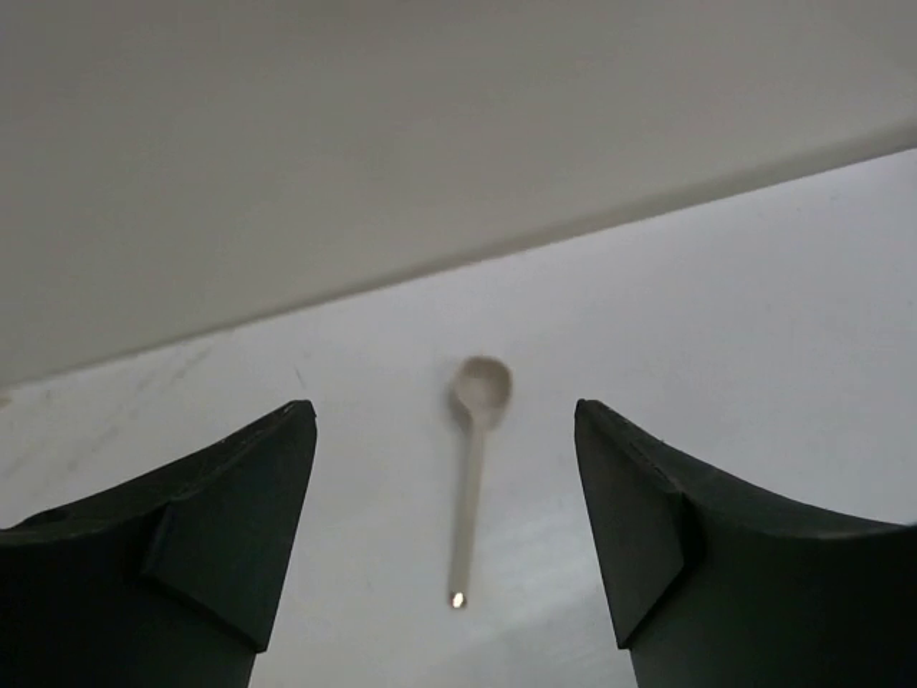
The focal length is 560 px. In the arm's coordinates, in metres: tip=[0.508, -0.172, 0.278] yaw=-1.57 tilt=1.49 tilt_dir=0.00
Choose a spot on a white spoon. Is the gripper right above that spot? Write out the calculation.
White spoon: at (482, 386)
Spot straight below the gripper: (443, 604)
Offset right in the image ≈ 0.028 m
Offset up in the image ≈ 0.160 m
Image right, in the arm's axes = (cos(yaw), sin(yaw)) = (cos(-1.57), sin(-1.57)) = (0.001, -1.000)
Image up, in the arm's axes = (-sin(yaw), cos(yaw)) = (1.000, 0.001)
Move = offset right × image right + offset up × image up = 0.028 × (0.001, -1.000) + 0.160 × (1.000, 0.001) = (0.160, -0.028) m
Target = tip + move = (0.508, -0.172) + (0.160, -0.028) = (0.668, -0.200) m
Distance to move = √(0.160² + (-0.028)²) = 0.162 m
Lined up (within 0.02 m)? 0.162 ≥ 0.02, so no
